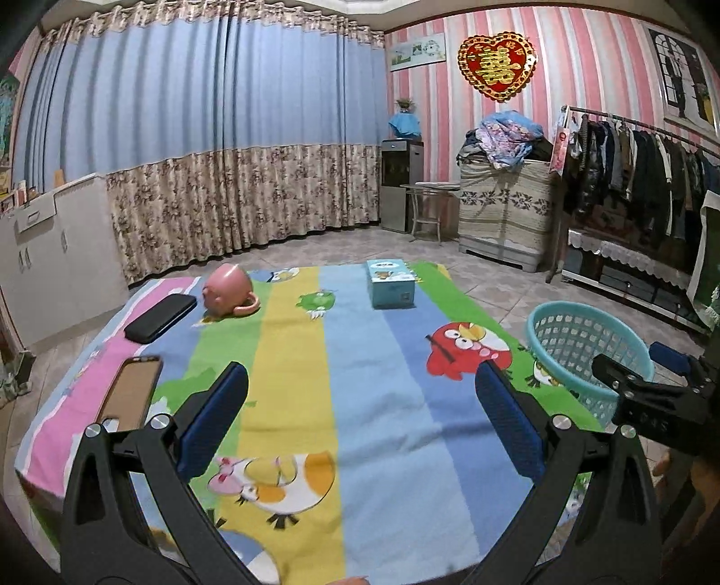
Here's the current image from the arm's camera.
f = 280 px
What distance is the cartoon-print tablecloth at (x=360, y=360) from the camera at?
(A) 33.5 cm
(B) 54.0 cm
A
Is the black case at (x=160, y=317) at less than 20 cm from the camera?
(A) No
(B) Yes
A
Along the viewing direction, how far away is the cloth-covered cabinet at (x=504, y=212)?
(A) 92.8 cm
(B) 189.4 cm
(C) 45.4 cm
B
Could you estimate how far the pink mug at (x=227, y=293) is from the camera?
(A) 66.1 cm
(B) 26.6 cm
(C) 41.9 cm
C
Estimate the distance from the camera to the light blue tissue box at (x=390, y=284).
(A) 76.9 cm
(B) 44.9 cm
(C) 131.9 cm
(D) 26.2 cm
B
